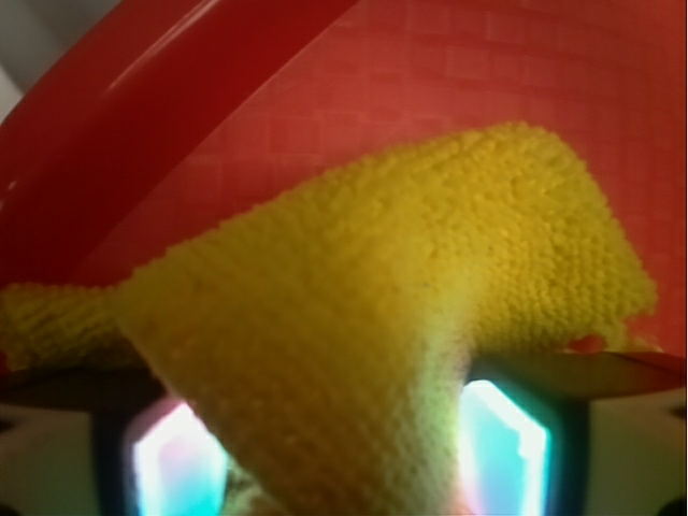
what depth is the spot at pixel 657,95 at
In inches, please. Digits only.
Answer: 3.1
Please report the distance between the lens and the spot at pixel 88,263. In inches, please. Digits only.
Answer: 2.5
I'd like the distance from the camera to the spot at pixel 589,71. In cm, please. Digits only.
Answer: 7.6
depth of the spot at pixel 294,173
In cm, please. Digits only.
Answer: 6.9
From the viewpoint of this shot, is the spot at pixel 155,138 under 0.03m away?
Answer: no
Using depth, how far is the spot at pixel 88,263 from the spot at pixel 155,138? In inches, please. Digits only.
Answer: 1.1
